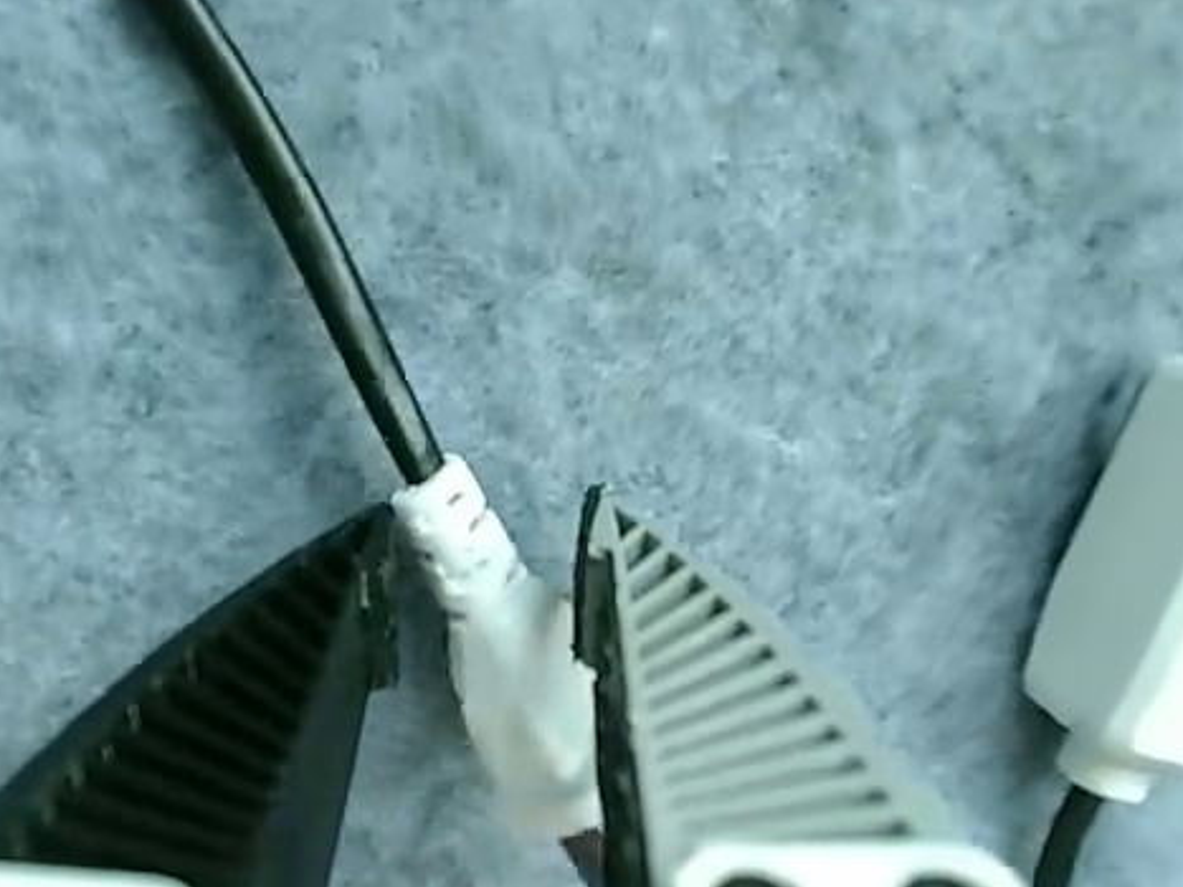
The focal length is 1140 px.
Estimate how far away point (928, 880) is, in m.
0.08
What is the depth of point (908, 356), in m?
0.14
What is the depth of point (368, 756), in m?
0.13
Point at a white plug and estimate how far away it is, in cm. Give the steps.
Location: (1156, 639)
Edge pixels: (1151, 378), (1151, 781)
Size in the image = 781 - 378 = 403 px
Actual size ≈ 5.1 cm
Distance = focal length * actual size / size in the image = 1140 * 5.1 / 403 = 14.4 cm
